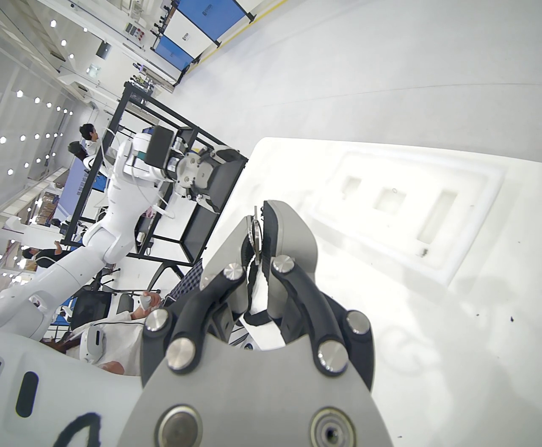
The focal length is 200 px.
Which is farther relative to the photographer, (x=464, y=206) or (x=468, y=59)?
(x=468, y=59)

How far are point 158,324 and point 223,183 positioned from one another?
134.0 cm

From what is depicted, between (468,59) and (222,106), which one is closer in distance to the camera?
(468,59)

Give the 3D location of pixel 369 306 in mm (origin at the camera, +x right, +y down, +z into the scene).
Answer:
(209, 184, 392)

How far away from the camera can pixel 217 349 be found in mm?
60

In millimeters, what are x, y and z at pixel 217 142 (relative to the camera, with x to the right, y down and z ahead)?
(-264, -397, 1115)

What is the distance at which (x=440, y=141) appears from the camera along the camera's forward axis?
90.3 cm

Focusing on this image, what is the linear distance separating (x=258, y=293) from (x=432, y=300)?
416 millimetres

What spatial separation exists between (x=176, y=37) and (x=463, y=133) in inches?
223.89

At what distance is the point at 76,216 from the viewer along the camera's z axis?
0.90 m

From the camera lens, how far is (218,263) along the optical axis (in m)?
0.10

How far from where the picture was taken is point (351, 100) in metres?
1.35

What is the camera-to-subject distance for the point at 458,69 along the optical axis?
91.6 cm

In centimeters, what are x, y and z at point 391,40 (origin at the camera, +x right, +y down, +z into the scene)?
(84.9, -116.3, 124.9)

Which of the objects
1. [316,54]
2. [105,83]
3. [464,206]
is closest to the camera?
[464,206]

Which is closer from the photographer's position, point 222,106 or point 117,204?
point 117,204

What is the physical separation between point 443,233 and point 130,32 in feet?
22.18

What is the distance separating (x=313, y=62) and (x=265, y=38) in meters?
1.43

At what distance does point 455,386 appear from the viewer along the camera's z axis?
0.27 metres

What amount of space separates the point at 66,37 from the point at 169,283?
20.722ft

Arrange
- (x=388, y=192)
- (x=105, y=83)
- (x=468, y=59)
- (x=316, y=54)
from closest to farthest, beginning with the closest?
(x=388, y=192) → (x=468, y=59) → (x=316, y=54) → (x=105, y=83)

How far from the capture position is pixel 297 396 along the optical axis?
51 mm

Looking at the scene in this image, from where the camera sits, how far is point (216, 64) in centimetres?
376.8
